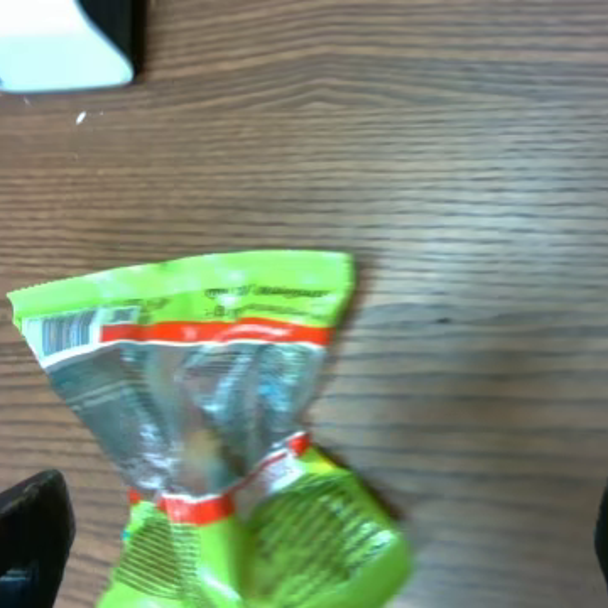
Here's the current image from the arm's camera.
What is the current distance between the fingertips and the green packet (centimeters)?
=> about 15.4 centimetres
